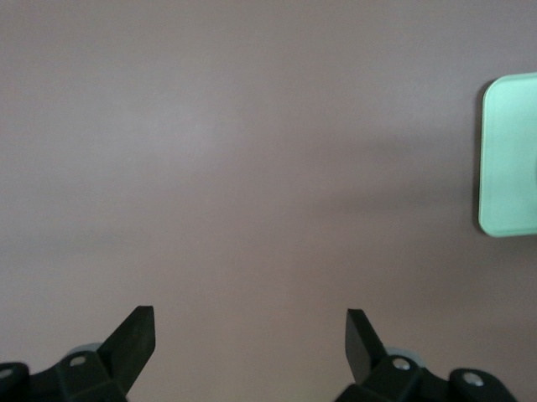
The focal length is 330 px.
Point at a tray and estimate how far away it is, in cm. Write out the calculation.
Pixel: (510, 158)
Edges: (507, 75), (507, 236)
Apparent size = 236 - 75 = 161 px
True size ≈ 27.2 cm
Distance = focal length · true size / apparent size = 330 · 27.2 / 161 = 55.8 cm
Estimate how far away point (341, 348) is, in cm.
62.7
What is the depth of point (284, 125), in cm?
54.7
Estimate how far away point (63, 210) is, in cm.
58.6
